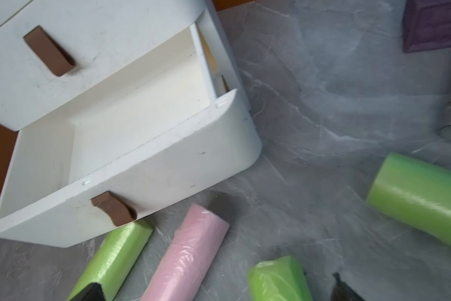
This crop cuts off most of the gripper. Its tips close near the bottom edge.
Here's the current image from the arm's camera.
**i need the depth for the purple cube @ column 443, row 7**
Its depth is about 23.2 centimeters.

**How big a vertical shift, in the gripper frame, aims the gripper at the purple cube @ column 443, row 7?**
Shift 11.4 centimeters up to line up.

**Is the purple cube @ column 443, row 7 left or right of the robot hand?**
Right, that's it.

